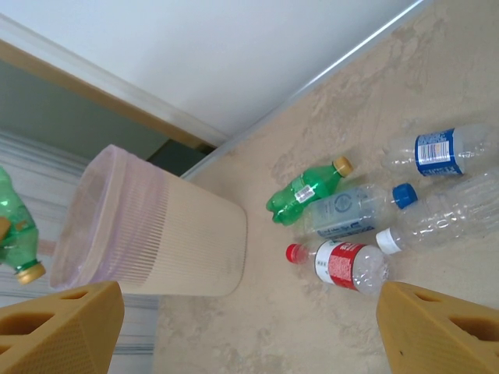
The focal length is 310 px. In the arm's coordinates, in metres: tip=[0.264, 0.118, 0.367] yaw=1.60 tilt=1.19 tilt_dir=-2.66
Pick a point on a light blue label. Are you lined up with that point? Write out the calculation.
Light blue label: pixel (435, 159)
Where the gripper would land if lowered straight down: right of the image
Error right in the image ≈ 0.000 m
Error up in the image ≈ 0.192 m
Image right, in the arm's axes = (cos(yaw), sin(yaw)) = (cos(1.60), sin(1.60)) = (-0.029, 1.000)
Image up, in the arm's axes = (-sin(yaw), cos(yaw)) = (-1.000, -0.029)
Move = error right · image right + error up · image up = 0.000 · (-0.029, 1.000) + 0.192 · (-1.000, -0.029) = (-0.192, -0.006) m
Goal = tip + move = (0.264, 0.118) + (-0.192, -0.006) = (0.072, 0.112) m
Distance to move = √((-0.192)² + (-0.006)²) = 0.192 m
Lined up (within 0.02 m)? 0.192 ≥ 0.02, so no
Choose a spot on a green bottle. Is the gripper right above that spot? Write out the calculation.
Green bottle: pixel (317, 183)
Where the gripper would land if lowered straight down: right of the image
Error right in the image ≈ -0.166 m
Error up in the image ≈ 0.229 m
Image right, in the arm's axes = (cos(yaw), sin(yaw)) = (cos(1.60), sin(1.60)) = (-0.029, 1.000)
Image up, in the arm's axes = (-sin(yaw), cos(yaw)) = (-1.000, -0.029)
Move = error right · image right + error up · image up = -0.166 · (-0.029, 1.000) + 0.229 · (-1.000, -0.029) = (-0.224, -0.173) m
Goal = tip + move = (0.264, 0.118) + (-0.224, -0.173) = (0.040, -0.055) m
Distance to move = √((-0.224)² + (-0.173)²) = 0.283 m
Lined up (within 0.02 m)? 0.283 ≥ 0.02, so no
